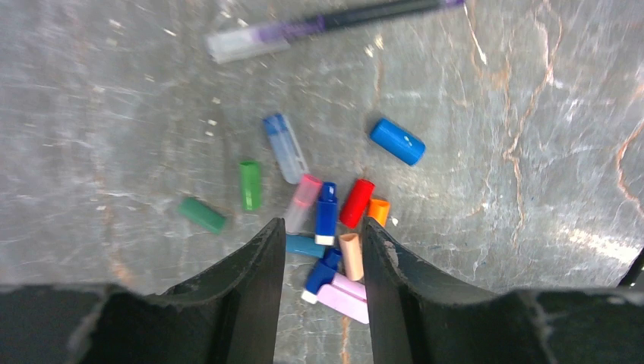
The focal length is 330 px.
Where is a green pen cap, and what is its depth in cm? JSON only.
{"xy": [249, 166], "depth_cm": 20.0}
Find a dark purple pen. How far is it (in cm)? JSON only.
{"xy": [242, 43], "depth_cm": 18.2}
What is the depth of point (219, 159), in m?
0.210
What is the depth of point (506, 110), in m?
0.192
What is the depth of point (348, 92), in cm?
19.4
